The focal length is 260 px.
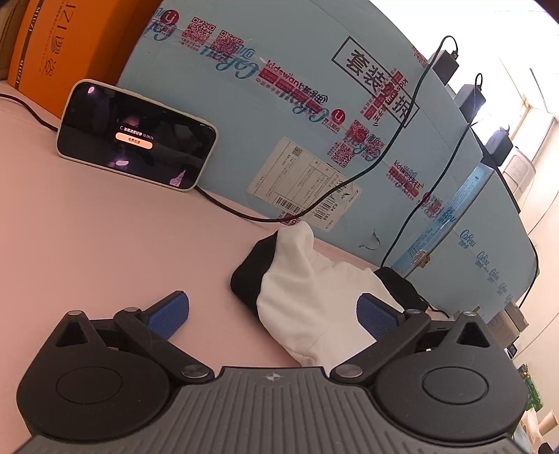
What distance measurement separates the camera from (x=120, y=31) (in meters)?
0.17

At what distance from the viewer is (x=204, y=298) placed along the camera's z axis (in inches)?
6.57

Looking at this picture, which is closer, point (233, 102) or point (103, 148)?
point (103, 148)

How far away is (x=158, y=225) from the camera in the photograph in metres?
0.19

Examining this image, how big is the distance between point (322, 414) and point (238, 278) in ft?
0.51

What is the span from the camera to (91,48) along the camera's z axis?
0.16 metres

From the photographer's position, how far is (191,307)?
155mm

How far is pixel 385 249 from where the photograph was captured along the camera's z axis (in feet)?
1.28

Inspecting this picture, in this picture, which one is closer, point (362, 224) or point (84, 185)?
point (84, 185)

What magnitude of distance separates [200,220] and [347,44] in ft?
0.76

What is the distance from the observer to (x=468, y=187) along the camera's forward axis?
0.36 meters

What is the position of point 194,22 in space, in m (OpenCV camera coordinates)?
(-0.068, -0.187, 0.169)

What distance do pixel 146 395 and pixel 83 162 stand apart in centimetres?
22.0

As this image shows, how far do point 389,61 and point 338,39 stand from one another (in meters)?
0.07

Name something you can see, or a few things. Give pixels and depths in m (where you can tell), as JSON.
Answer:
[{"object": "orange box", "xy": [52, 45]}, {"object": "pink table", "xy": [105, 251], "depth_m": 0.142}, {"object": "blue cartons", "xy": [280, 87], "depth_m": 0.226}, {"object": "phone", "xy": [136, 140], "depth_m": 0.202}]

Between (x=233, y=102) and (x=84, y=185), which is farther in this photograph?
(x=233, y=102)

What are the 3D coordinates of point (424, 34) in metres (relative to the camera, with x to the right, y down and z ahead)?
(1.229, -1.590, 1.354)

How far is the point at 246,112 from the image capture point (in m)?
0.23
